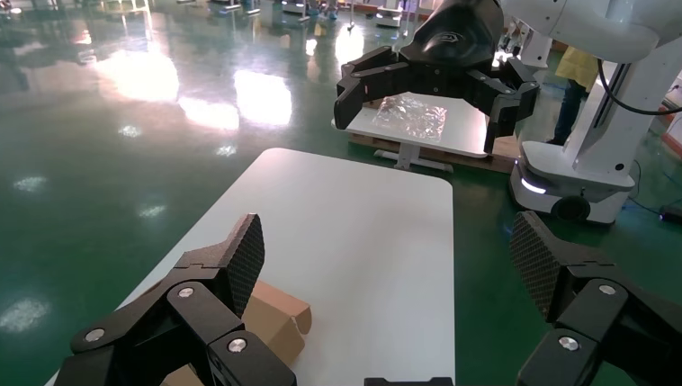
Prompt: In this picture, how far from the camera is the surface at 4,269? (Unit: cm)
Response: 143.0 centimetres

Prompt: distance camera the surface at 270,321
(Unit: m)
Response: 0.612 metres

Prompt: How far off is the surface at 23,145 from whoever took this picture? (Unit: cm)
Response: 222.2 centimetres

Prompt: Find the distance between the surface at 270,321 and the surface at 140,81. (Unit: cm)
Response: 316.4 centimetres

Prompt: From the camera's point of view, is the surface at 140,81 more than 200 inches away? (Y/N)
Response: N

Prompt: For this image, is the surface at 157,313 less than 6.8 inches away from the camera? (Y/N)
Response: Y

